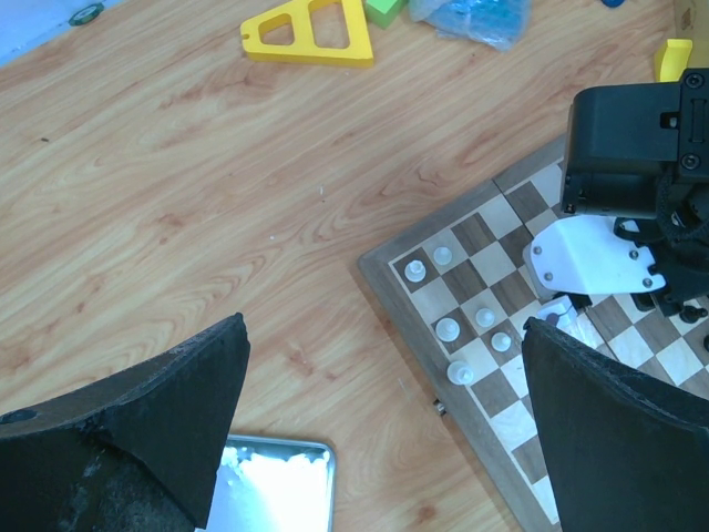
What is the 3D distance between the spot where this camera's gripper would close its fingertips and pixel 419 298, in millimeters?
266

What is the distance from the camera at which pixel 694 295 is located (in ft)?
0.92

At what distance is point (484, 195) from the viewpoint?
0.42 meters

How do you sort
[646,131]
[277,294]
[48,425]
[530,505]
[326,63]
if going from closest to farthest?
[48,425] < [646,131] < [530,505] < [277,294] < [326,63]

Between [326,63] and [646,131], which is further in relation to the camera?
[326,63]

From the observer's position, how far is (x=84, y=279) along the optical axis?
464mm

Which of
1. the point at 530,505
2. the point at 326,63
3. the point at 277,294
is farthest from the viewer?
the point at 326,63

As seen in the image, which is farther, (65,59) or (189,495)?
(65,59)

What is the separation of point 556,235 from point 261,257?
265 mm

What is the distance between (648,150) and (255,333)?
13.55 inches

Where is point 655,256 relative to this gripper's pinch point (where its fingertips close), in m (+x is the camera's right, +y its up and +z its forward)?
(0.182, 0.025, 0.141)

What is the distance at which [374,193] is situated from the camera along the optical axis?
458mm

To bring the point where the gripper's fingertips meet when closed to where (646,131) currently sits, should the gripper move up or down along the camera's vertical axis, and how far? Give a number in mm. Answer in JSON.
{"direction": "up", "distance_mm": 78}

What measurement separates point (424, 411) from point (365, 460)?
0.07 m

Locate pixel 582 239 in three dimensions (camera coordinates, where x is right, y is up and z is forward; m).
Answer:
(0.146, 0.017, 0.297)

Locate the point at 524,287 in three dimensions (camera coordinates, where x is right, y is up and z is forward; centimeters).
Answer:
(14.7, -1.9, 40.5)

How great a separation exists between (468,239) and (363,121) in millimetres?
160

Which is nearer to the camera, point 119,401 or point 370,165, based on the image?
point 119,401

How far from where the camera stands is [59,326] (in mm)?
457

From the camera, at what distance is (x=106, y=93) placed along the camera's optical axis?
499mm

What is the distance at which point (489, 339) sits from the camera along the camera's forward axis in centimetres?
39.9

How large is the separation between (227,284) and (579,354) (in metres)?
0.39

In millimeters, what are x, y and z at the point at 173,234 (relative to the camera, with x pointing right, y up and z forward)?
(-170, 30, 465)

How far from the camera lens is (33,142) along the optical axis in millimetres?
495

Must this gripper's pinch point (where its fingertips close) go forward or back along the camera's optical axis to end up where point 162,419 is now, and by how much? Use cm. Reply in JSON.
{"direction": "back", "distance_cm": 5.5}

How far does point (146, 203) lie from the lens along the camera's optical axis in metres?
0.47

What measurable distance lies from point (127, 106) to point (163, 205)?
11.3 centimetres
